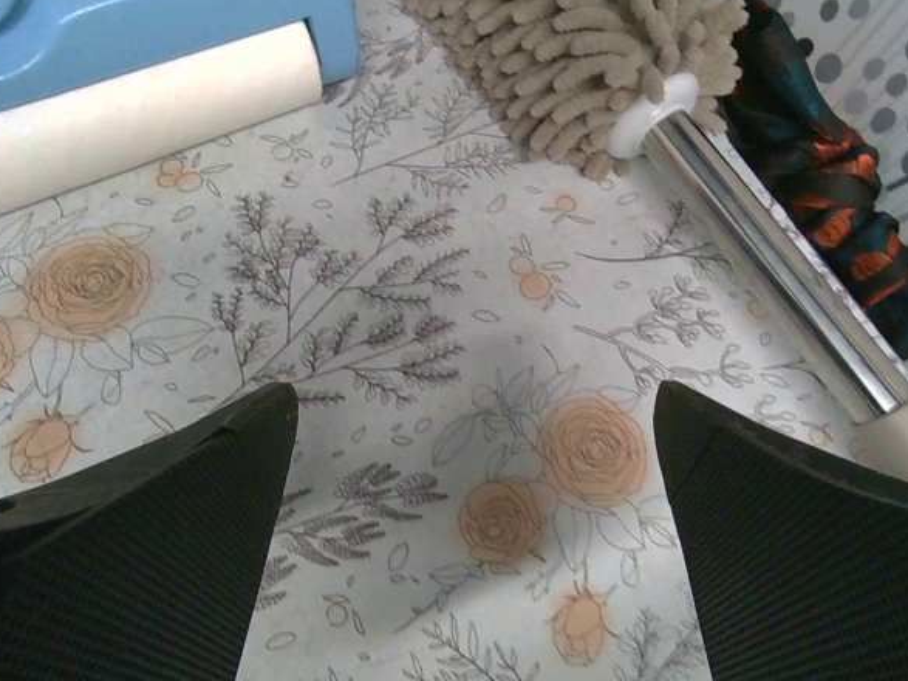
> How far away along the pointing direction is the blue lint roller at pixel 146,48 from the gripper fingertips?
Looks like 106 mm.
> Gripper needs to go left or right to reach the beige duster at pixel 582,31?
Should be right.
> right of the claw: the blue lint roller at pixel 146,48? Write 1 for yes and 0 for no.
0
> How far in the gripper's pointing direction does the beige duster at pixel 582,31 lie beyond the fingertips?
About 136 mm, forward only.
